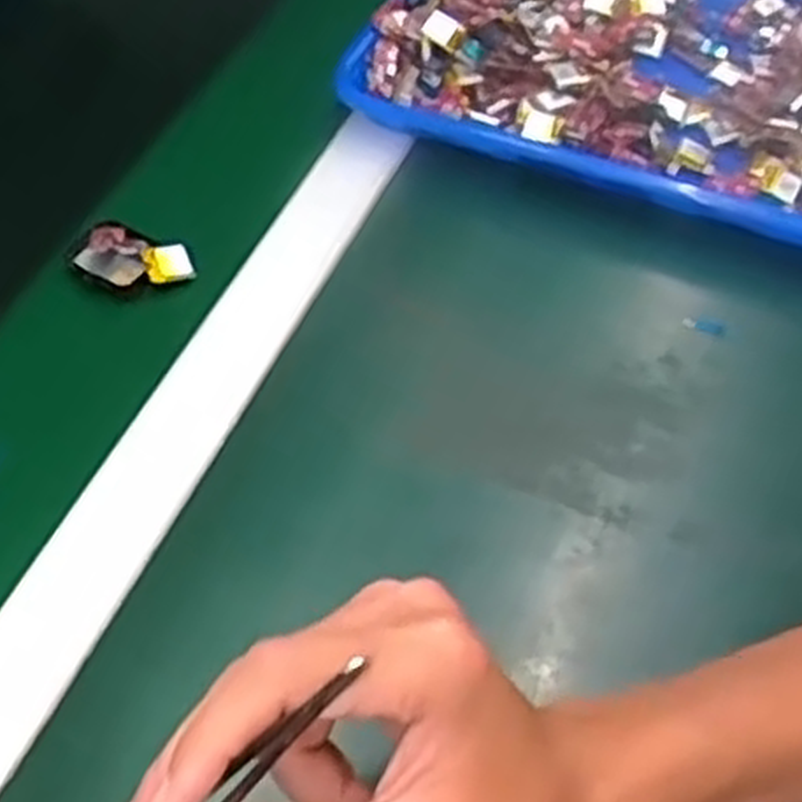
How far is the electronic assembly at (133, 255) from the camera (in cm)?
56.5
